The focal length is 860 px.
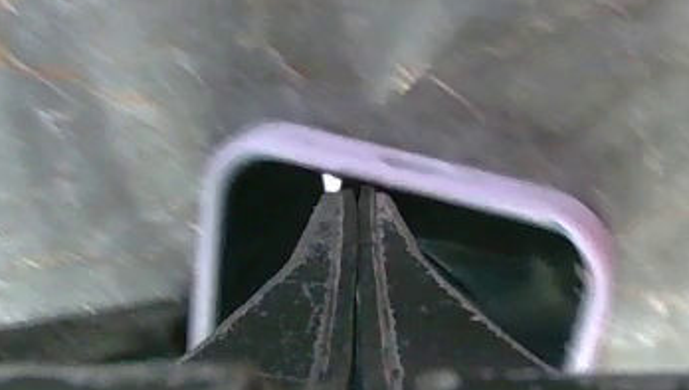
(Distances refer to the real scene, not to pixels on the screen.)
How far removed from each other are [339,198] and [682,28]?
6.1 centimetres

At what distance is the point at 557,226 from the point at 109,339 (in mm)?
86

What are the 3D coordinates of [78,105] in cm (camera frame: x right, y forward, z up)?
(-5.5, 17.6, 1.9)

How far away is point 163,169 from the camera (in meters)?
0.176

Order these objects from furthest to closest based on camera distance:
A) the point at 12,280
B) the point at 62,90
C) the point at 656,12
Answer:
the point at 12,280, the point at 62,90, the point at 656,12

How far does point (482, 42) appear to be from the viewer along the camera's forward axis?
0.142 m

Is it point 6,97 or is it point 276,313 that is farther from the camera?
point 6,97

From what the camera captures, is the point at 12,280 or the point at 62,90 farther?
the point at 12,280

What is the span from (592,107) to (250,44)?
62 millimetres

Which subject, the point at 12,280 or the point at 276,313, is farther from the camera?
the point at 12,280

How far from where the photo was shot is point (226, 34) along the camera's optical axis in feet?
0.515

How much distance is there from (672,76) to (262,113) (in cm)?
7.4

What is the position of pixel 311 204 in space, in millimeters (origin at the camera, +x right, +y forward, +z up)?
(-6, 164, -2)

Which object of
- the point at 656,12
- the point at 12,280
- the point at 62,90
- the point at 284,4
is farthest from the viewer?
the point at 12,280

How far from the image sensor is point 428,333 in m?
0.087

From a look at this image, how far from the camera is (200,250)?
175mm

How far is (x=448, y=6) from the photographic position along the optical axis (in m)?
0.141

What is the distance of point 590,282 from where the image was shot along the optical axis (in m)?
0.154

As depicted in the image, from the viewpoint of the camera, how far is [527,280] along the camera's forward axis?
0.157 meters

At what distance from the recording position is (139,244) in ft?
0.615

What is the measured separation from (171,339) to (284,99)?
5.4 centimetres

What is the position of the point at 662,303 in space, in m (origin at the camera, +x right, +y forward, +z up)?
(0.057, 0.153, -0.019)
